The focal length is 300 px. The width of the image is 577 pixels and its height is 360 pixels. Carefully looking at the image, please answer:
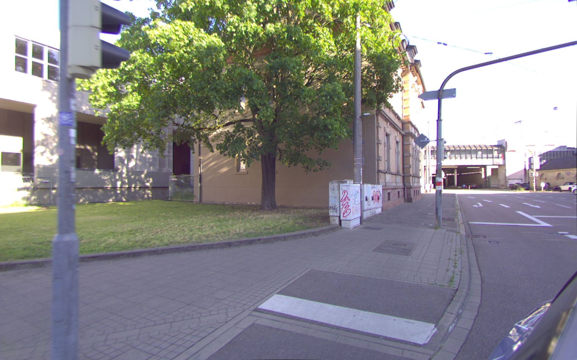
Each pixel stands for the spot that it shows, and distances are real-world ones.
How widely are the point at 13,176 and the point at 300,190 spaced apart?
68.1ft

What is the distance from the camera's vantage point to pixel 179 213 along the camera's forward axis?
1258cm

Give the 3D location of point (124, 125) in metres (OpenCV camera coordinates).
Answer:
(-6.03, -1.84, 11.23)

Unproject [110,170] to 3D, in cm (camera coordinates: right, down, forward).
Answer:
(-1352, -47, 2313)

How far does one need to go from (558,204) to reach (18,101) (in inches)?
1383

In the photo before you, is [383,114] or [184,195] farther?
[184,195]

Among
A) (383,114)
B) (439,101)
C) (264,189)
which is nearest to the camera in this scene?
(439,101)

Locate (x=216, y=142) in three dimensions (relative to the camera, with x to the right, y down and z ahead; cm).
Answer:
(-244, -116, 1067)

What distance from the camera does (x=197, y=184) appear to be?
2205 centimetres

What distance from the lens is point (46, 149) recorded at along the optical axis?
64.3 feet

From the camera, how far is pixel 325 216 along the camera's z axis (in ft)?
38.1

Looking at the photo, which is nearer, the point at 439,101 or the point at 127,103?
the point at 439,101

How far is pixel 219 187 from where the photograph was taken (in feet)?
68.6

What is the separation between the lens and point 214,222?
9.86 metres

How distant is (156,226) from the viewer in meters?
9.07

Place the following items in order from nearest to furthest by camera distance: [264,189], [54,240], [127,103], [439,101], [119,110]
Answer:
[54,240] < [439,101] < [127,103] < [119,110] < [264,189]

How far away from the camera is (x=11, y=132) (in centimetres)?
2136

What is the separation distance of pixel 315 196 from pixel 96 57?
612 inches

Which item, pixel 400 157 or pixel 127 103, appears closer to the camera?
pixel 127 103

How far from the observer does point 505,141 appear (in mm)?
70474

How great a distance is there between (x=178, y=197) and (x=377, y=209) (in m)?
15.9

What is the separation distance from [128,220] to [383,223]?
900 centimetres

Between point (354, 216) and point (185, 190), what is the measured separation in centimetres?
2320
